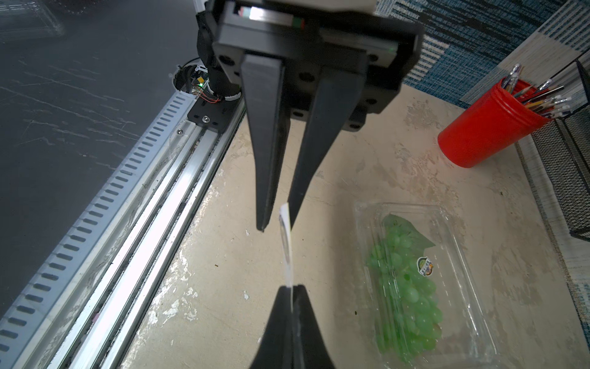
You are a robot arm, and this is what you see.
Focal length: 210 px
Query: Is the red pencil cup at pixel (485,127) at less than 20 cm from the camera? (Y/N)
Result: N
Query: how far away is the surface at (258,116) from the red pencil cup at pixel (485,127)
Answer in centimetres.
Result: 52.4 cm
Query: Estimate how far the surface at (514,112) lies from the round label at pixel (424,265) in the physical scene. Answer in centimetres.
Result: 34.3 cm
